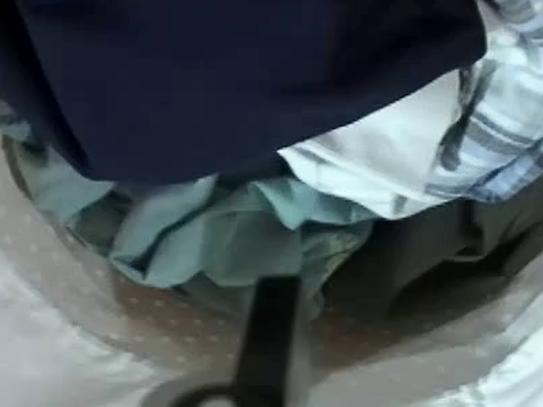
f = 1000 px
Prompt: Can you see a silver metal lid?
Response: no

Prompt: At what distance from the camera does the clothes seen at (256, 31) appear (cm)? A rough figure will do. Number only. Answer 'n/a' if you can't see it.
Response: 33

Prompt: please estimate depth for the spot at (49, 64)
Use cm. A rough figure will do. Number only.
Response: 34

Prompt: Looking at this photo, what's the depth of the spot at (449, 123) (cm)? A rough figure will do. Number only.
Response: 40

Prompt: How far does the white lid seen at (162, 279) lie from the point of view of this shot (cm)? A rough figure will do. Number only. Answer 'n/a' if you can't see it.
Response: n/a

